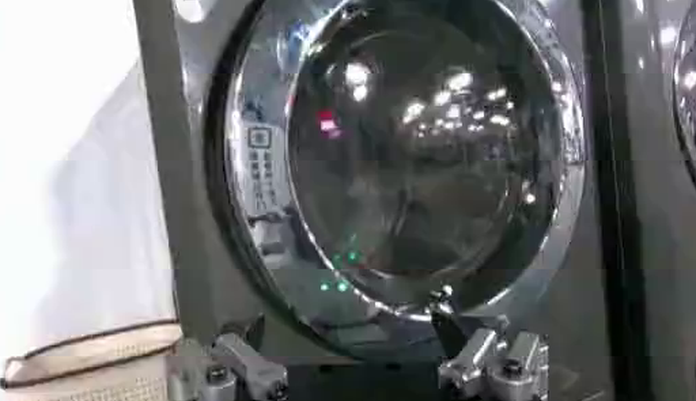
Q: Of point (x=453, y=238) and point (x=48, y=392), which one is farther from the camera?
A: point (x=48, y=392)
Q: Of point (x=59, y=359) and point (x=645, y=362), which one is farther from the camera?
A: point (x=59, y=359)
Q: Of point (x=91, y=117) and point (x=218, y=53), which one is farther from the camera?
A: point (x=91, y=117)
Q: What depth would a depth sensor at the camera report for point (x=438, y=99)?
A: about 66 centimeters
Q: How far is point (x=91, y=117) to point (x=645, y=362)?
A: about 139 centimeters
